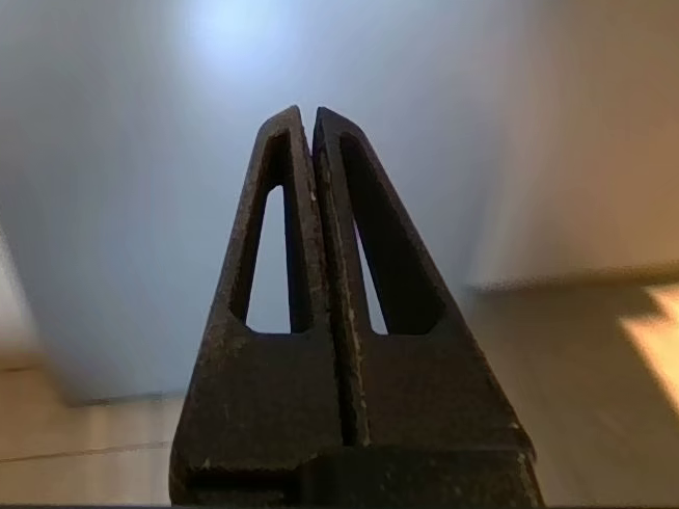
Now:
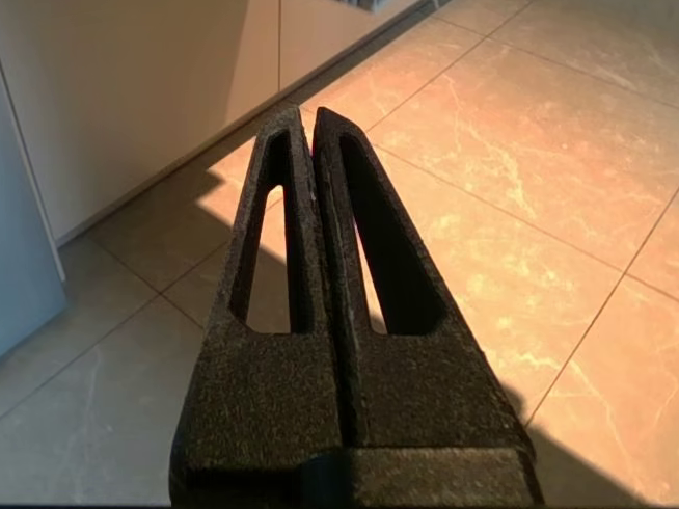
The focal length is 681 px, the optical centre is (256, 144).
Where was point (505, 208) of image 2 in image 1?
hidden
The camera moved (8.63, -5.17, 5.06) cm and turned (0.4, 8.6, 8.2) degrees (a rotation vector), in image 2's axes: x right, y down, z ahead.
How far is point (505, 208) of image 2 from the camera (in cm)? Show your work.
Match in image 1: hidden, so can't triangulate
Depth: about 133.4 cm
